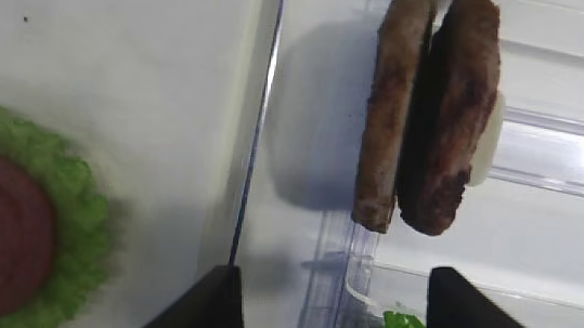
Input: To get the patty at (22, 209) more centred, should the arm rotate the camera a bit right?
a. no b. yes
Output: a.
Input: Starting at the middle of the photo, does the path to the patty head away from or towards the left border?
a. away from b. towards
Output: b.
